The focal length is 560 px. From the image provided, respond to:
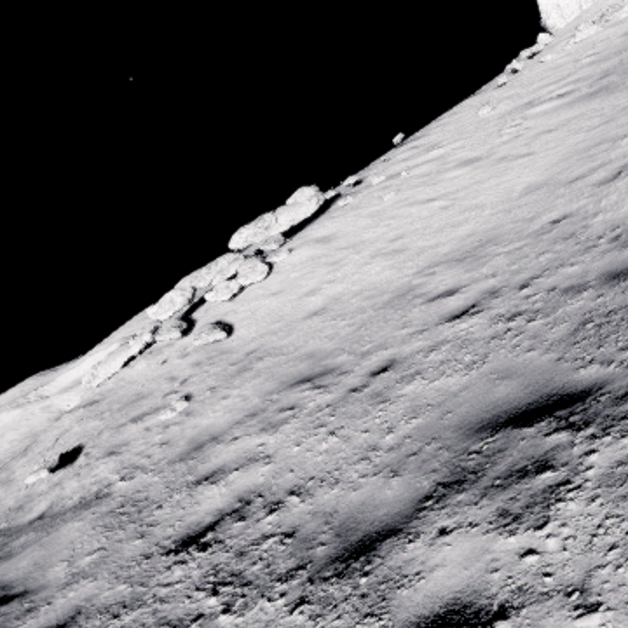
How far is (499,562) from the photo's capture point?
3139 millimetres

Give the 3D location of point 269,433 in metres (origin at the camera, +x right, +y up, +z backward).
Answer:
(-0.50, -1.46, -6.97)

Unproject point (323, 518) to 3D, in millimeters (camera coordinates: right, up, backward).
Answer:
(107, -1743, -4796)

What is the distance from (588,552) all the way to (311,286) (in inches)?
382

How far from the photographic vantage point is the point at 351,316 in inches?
382

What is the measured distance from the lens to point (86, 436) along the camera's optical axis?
10842 millimetres

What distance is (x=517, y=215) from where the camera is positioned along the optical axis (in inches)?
393

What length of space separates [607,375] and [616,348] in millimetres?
431

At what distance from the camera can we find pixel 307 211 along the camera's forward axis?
17150 millimetres

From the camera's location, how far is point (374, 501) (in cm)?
456

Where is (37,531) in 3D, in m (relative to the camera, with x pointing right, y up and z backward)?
(-3.69, -2.95, -8.16)

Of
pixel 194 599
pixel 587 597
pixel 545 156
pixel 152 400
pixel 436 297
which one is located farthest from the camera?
pixel 545 156

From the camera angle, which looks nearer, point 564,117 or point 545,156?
point 545,156

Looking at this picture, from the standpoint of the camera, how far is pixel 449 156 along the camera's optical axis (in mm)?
16392

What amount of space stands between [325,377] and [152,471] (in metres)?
2.61

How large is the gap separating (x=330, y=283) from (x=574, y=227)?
5309 mm

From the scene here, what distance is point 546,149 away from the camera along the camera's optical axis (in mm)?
12881

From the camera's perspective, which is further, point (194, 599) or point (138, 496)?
point (138, 496)

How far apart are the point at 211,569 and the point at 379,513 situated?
1679 millimetres

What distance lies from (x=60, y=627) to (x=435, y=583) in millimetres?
3782

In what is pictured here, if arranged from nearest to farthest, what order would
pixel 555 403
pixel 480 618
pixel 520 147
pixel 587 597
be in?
pixel 587 597
pixel 480 618
pixel 555 403
pixel 520 147

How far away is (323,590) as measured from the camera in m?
3.91

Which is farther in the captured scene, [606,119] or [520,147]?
[520,147]
